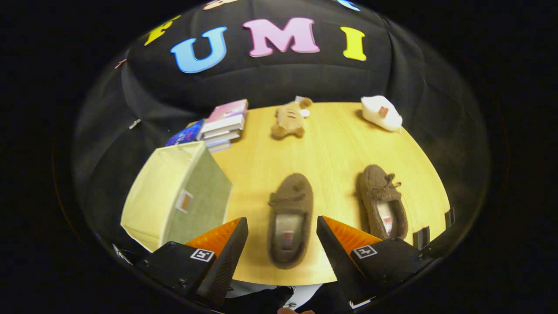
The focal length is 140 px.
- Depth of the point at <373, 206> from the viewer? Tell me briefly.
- Maybe 22.6 centimetres.
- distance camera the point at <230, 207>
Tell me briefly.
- 32.6 centimetres or so.
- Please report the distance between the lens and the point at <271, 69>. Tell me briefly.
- Close to 57.3 centimetres.
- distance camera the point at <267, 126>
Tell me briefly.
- Somewhere near 58.0 centimetres.
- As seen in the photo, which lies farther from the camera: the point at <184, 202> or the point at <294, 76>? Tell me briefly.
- The point at <294, 76>, by depth.
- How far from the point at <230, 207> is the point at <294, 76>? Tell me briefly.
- 72.7 centimetres
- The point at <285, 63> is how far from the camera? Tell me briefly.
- 54.5 centimetres or so.
